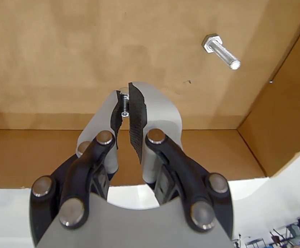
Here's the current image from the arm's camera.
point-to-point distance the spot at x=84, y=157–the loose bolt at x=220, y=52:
11.1 centimeters
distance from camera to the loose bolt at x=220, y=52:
12.0 centimeters
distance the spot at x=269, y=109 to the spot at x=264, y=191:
325.6 centimeters
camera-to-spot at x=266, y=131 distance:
18.3 centimeters
